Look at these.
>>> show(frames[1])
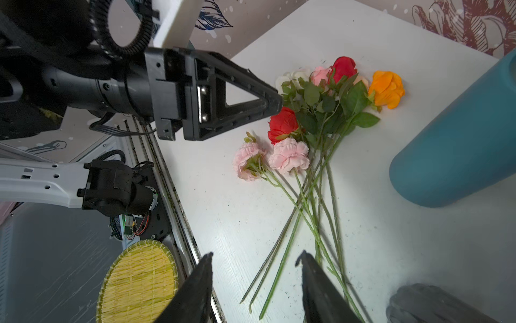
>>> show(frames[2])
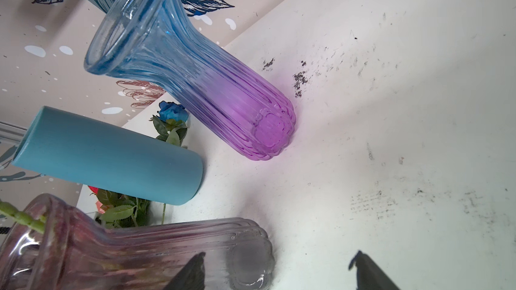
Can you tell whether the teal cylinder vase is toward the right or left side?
left
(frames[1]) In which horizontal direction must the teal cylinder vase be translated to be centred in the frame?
left
